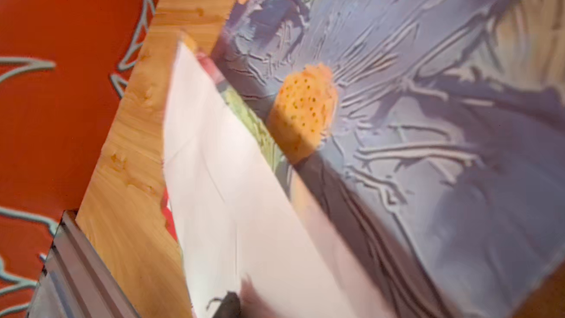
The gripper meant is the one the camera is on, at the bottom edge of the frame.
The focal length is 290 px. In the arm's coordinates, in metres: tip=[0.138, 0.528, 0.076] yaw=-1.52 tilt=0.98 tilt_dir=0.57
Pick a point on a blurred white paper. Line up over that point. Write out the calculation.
Blurred white paper: at (248, 223)
Where the gripper would land: (297, 306)
Offset right in the image ≈ -0.011 m
Offset up in the image ≈ 0.024 m
Image right, in the arm's axes = (cos(yaw), sin(yaw)) = (cos(-1.52), sin(-1.52)) = (0.051, -0.999)
Image up, in the arm's axes = (-sin(yaw), cos(yaw)) = (0.999, 0.051)
Move = offset right * image right + offset up * image up = -0.011 * (0.051, -0.999) + 0.024 * (0.999, 0.051) = (0.023, 0.012) m
New position = tip + move = (0.138, 0.528) + (0.023, 0.012) = (0.161, 0.540) m
Distance to move = sqrt(0.023^2 + 0.012^2) = 0.026 m
Lined up before the move (within 0.02 m)? 0.026 >= 0.02, so no
